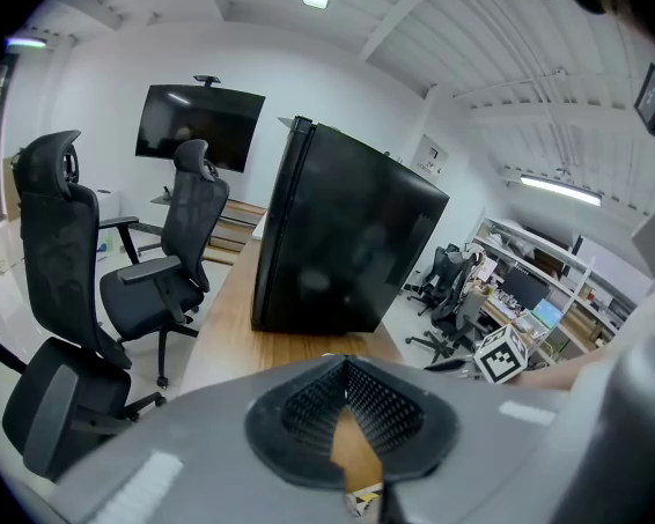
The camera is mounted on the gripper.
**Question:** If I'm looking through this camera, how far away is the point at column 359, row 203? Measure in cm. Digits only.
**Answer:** 33

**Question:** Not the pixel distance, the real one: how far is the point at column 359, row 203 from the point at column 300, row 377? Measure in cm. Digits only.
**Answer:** 31

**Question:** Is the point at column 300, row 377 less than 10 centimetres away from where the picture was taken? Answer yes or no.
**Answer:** yes

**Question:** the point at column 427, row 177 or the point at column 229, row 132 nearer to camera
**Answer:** point at column 229, row 132

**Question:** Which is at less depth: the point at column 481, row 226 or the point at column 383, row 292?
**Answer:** point at column 383, row 292

